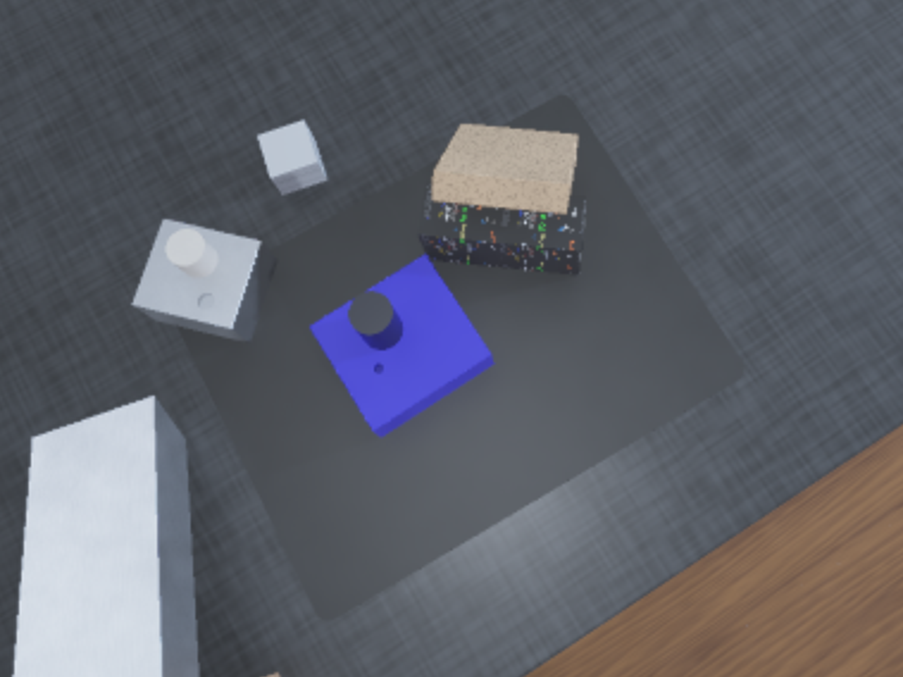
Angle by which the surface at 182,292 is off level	0°
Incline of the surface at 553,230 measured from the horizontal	0°
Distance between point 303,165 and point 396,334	14.0 centimeters
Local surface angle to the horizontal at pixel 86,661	29°
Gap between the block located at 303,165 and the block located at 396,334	9.6 centimeters
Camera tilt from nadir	14°
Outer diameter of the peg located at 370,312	2.7 centimeters
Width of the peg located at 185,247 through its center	2.4 centimeters
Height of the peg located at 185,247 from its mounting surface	2.7 centimeters
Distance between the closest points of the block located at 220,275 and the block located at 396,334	4.4 centimeters
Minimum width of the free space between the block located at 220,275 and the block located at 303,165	4.6 centimeters
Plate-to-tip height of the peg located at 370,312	4.5 centimeters
